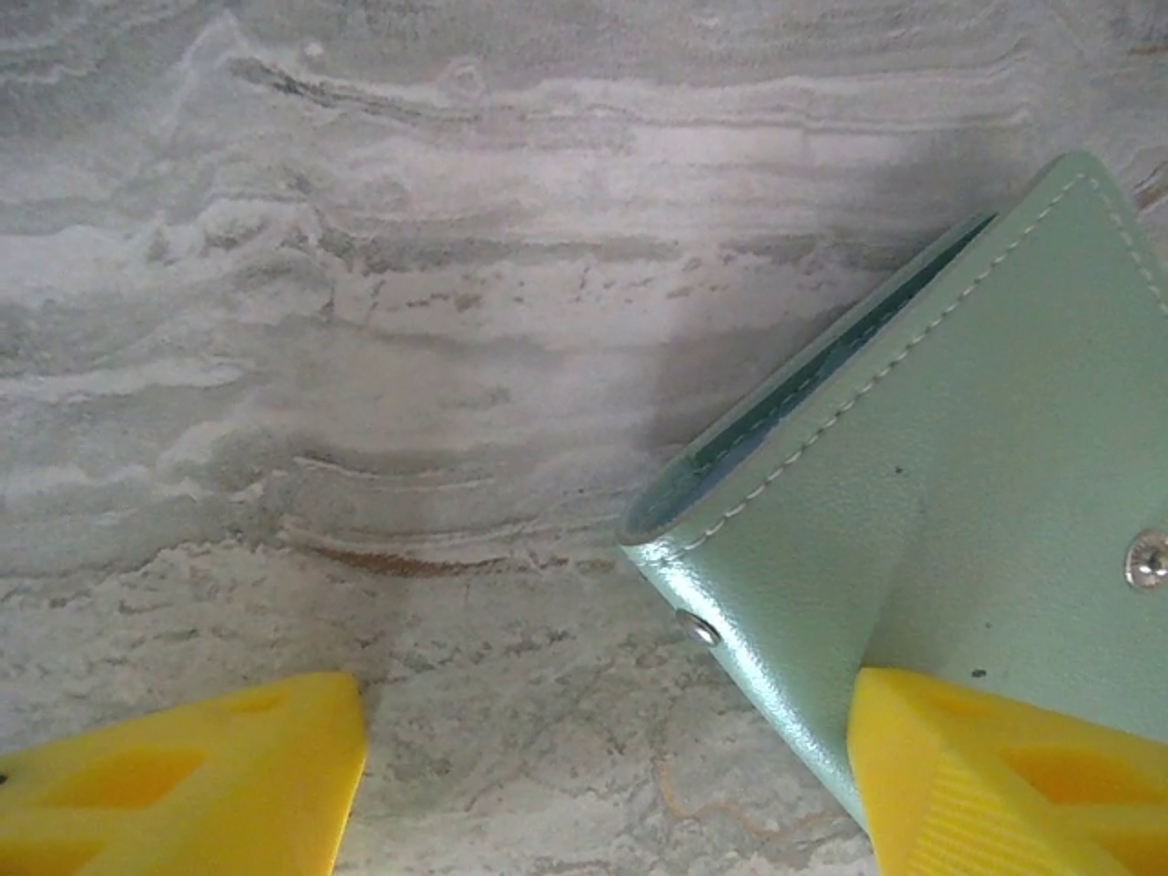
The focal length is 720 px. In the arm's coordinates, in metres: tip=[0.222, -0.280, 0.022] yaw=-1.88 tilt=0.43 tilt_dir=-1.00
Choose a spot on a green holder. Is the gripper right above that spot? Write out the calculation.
Green holder: pixel (949, 458)
Spot straight below the gripper: (585, 678)
Offset right in the image ≈ 0.041 m
Offset up in the image ≈ 0.033 m
Image right, in the arm's axes = (cos(yaw), sin(yaw)) = (cos(-1.88), sin(-1.88)) = (-0.304, -0.953)
Image up, in the arm's axes = (-sin(yaw), cos(yaw)) = (0.953, -0.304)
Move = offset right * image right + offset up * image up = 0.041 * (-0.304, -0.953) + 0.033 * (0.953, -0.304) = (0.019, -0.049) m
New position = tip + move = (0.222, -0.280) + (0.019, -0.049) = (0.241, -0.329) m
Distance to move = sqrt(0.019^2 + (-0.049)^2) = 0.053 m
Lined up (within 0.02 m)? 0.053 >= 0.02, so no
